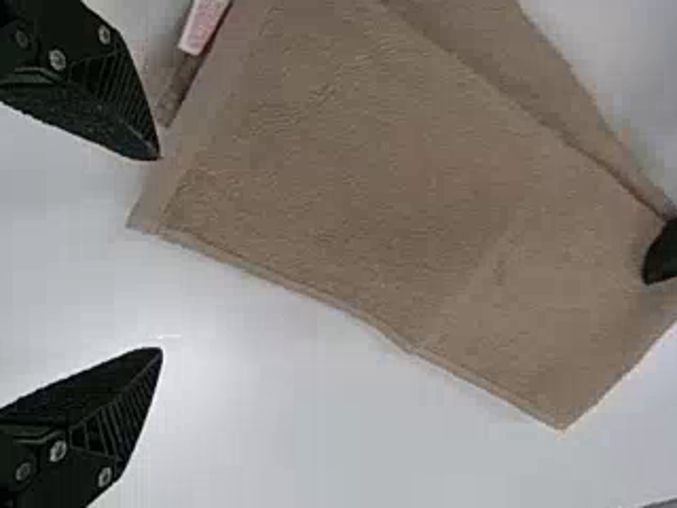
1. How far into the scene is the point at (462, 149), counting from the camera?
10.7 inches
2. Kindly provide the distance between the point at (663, 354) and the point at (563, 172).
8.9 inches
3. Tell me how far into the scene the towel near (386, 180) sits, measured from the camera.
10.7 inches
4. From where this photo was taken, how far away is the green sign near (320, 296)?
not in view
